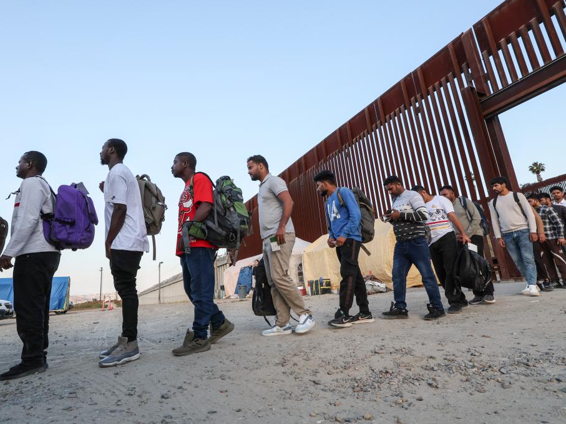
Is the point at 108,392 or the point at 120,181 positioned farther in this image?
the point at 120,181

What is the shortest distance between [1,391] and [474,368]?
3026mm

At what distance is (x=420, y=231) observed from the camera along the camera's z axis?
4513 mm

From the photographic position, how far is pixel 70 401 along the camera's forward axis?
2.17m

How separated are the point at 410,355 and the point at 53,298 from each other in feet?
79.2

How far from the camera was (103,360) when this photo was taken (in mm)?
3045

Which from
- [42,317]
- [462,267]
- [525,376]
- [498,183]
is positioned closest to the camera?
[525,376]

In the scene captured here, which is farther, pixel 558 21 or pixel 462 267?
pixel 558 21

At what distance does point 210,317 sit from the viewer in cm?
351

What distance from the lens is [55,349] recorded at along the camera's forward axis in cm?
445

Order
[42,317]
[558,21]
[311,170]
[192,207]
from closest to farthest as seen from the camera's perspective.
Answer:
[42,317]
[192,207]
[558,21]
[311,170]

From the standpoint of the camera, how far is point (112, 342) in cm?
488

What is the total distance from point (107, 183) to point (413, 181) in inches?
444

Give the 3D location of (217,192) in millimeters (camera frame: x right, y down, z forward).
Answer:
(-638, -188, 3646)

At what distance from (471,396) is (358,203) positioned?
9.38ft

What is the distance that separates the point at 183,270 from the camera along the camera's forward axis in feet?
12.2

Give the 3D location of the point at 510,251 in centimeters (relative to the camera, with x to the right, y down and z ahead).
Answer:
(367, 63, 629)

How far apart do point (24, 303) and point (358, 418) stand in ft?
8.62

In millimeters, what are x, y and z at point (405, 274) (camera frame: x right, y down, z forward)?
(1512, 772, 4792)

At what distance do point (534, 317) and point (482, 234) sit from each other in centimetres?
313

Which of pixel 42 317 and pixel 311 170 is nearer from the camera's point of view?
pixel 42 317

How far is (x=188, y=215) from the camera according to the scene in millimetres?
3630

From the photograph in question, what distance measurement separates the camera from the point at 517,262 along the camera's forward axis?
20.8 feet
